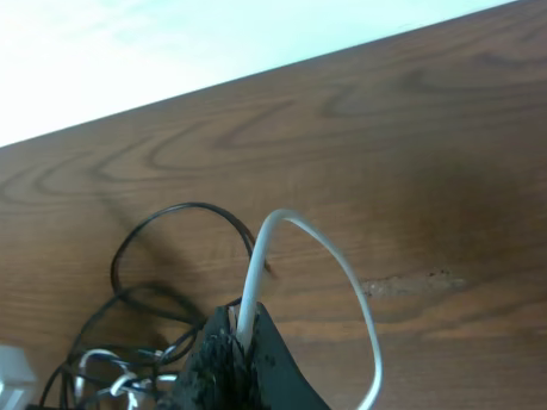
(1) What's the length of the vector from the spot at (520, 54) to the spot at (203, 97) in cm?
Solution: roughly 36.7 centimetres
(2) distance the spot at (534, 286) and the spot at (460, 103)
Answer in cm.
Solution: roughly 19.2 centimetres
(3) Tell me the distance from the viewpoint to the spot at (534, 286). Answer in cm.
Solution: roughly 32.3 centimetres
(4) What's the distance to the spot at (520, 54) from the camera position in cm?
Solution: roughly 42.2 centimetres
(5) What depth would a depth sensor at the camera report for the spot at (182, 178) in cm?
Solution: roughly 47.8 centimetres
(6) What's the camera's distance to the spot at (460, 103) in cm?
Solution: roughly 41.5 centimetres
